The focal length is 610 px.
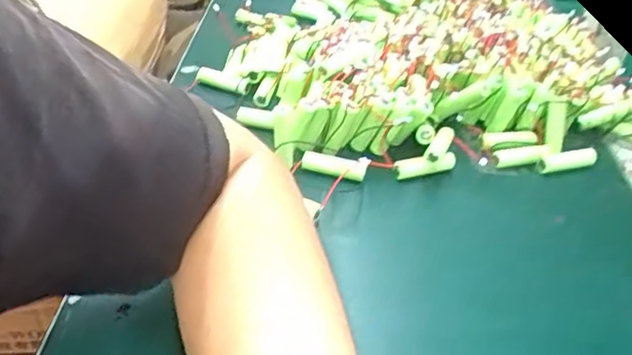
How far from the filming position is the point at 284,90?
1.696 ft

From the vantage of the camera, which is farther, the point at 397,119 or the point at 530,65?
the point at 530,65

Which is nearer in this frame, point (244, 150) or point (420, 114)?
point (244, 150)

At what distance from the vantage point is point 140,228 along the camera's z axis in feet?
0.861

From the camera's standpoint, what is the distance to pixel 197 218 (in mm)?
288

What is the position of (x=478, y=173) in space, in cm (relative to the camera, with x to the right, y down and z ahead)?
(13.1, -0.3, 49.5)

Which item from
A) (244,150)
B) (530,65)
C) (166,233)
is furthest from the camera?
(530,65)

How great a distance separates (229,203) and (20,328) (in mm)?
431

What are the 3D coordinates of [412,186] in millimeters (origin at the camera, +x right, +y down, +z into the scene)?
(76, 7, 484)

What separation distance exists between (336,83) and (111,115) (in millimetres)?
275

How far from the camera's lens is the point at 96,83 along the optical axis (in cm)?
23.9

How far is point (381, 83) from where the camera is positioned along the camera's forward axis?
0.508m

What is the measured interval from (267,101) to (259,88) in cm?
1.3

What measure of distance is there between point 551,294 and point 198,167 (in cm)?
25.5

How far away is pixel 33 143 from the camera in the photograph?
8.58 inches

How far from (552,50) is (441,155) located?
198mm

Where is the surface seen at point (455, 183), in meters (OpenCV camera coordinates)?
(0.111, 0.005, 0.489)

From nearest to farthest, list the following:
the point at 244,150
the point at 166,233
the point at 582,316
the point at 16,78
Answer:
the point at 16,78, the point at 166,233, the point at 244,150, the point at 582,316

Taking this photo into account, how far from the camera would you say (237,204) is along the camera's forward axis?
29.9 cm

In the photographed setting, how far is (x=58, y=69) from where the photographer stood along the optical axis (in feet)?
0.732

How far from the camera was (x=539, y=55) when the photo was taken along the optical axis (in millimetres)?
576

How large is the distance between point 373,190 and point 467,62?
169mm

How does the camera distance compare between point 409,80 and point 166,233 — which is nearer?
point 166,233
